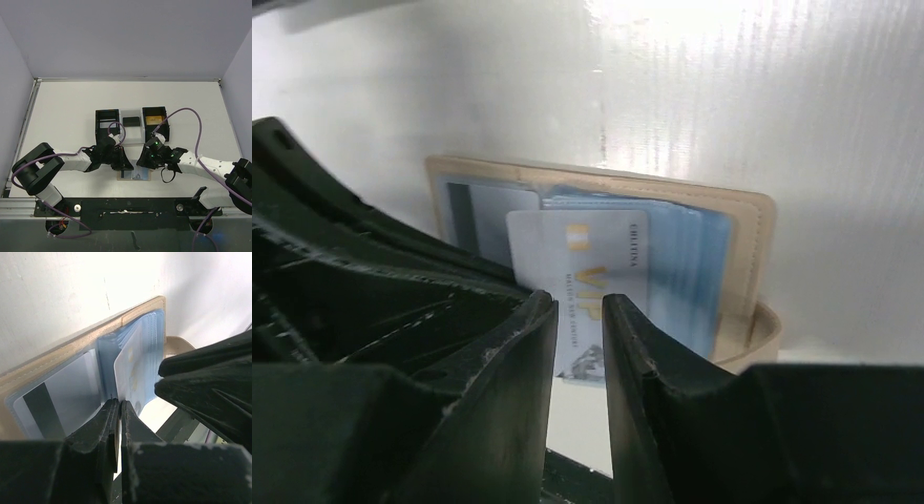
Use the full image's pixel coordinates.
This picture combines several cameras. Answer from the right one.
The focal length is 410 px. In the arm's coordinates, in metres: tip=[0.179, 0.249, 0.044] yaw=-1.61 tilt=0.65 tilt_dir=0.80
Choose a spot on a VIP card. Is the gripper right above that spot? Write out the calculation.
VIP card: pixel (588, 263)
Spot straight below the gripper: (608, 272)
Error right in the picture: about -0.008 m
Error up in the picture: about 0.004 m
Picture right, in the arm's axes = (cos(yaw), sin(yaw)) = (cos(-1.61), sin(-1.61)) = (-0.039, -0.999)
Picture up, in the arm's axes = (-sin(yaw), cos(yaw)) = (0.999, -0.039)
Move = error right * picture right + error up * picture up = -0.008 * (-0.039, -0.999) + 0.004 * (0.999, -0.039) = (0.004, 0.008) m
Target = tip + move = (0.179, 0.249) + (0.004, 0.008) = (0.183, 0.257) m
Length of the move = sqrt(0.004^2 + 0.008^2) = 0.009 m
Lined up (within 0.02 m)? 0.009 < 0.02, so yes
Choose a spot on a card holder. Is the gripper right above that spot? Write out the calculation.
Card holder: pixel (754, 226)
Spot straight below the gripper: (608, 272)
Error right in the picture: about 0.051 m
Error up in the picture: about 0.028 m
Picture right, in the arm's axes = (cos(yaw), sin(yaw)) = (cos(-1.61), sin(-1.61)) = (-0.039, -0.999)
Picture up, in the arm's axes = (-sin(yaw), cos(yaw)) = (0.999, -0.039)
Move = error right * picture right + error up * picture up = 0.051 * (-0.039, -0.999) + 0.028 * (0.999, -0.039) = (0.026, -0.052) m
Target = tip + move = (0.179, 0.249) + (0.026, -0.052) = (0.205, 0.197) m
Length of the move = sqrt(0.026^2 + (-0.052)^2) = 0.058 m
Lined up (within 0.02 m)? 0.058 >= 0.02, so no
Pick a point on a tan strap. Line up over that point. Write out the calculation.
Tan strap: pixel (763, 332)
Spot straight below the gripper: (608, 272)
Error right in the picture: about 0.061 m
Error up in the picture: about -0.011 m
Picture right, in the arm's axes = (cos(yaw), sin(yaw)) = (cos(-1.61), sin(-1.61)) = (-0.039, -0.999)
Picture up, in the arm's axes = (-sin(yaw), cos(yaw)) = (0.999, -0.039)
Move = error right * picture right + error up * picture up = 0.061 * (-0.039, -0.999) + (-0.011) * (0.999, -0.039) = (-0.013, -0.061) m
Target = tip + move = (0.179, 0.249) + (-0.013, -0.061) = (0.166, 0.188) m
Length of the move = sqrt((-0.013)^2 + (-0.061)^2) = 0.062 m
Lined up before the move (within 0.02 m)? 0.062 >= 0.02, so no
